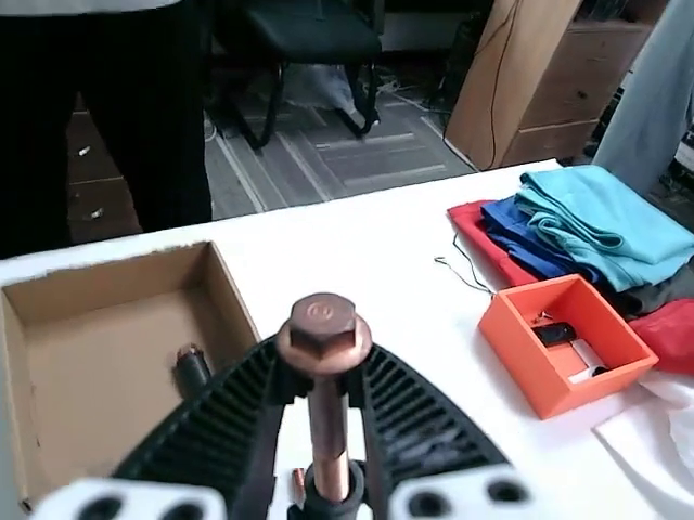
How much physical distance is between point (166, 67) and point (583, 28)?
4.273ft

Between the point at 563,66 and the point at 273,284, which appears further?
the point at 563,66

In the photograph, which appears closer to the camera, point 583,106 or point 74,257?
point 74,257

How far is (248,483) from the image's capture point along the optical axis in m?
0.084

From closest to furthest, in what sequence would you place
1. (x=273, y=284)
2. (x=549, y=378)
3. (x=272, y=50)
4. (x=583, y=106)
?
(x=549, y=378), (x=273, y=284), (x=272, y=50), (x=583, y=106)

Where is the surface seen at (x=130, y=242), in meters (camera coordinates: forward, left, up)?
(0.456, 0.201, 0.015)

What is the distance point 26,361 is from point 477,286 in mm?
391

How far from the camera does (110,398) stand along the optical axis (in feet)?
1.148

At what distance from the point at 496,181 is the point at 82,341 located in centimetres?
49.5

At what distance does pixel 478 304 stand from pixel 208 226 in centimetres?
27.7

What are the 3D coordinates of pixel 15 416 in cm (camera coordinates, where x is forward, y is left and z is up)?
(28.3, 19.2, -9.1)

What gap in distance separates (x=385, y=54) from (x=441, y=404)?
7.499 feet

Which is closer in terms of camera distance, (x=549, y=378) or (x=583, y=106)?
(x=549, y=378)

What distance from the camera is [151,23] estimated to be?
0.653m

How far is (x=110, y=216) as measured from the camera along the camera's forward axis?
1229mm

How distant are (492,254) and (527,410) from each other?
0.542 ft

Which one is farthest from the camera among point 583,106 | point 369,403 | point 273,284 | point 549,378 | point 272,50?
point 583,106

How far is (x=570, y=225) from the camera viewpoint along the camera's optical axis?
0.487 metres

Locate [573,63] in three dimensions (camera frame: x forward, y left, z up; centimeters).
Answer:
(156.4, -71.8, 62.2)

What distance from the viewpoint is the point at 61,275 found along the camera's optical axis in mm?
359

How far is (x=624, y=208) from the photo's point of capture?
0.542 meters

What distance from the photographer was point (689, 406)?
388mm

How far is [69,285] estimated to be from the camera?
1.209ft
